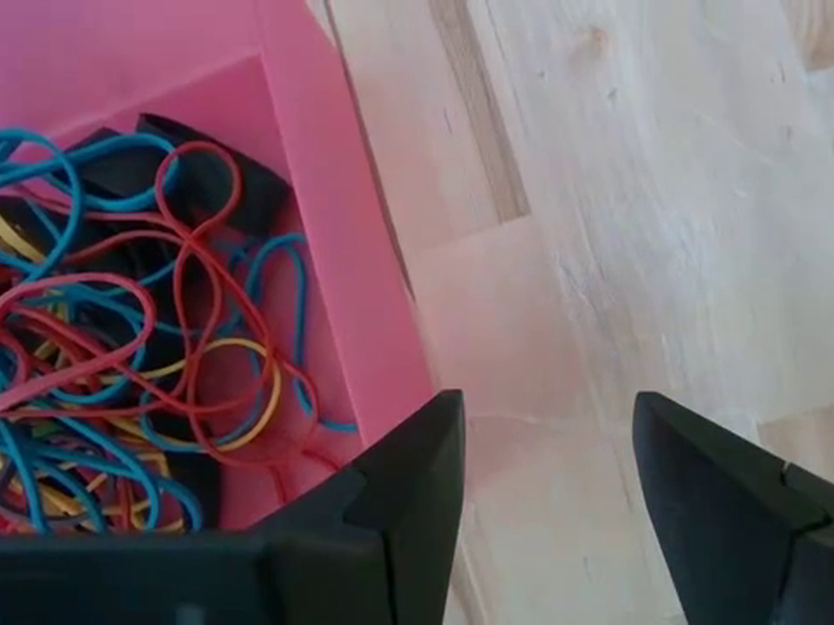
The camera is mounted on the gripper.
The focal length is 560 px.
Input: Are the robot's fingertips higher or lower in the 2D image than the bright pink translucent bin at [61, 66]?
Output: lower
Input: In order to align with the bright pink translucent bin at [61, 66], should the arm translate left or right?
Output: left
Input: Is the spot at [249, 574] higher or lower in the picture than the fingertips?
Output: lower
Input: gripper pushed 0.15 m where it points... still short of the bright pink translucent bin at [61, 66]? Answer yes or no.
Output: no
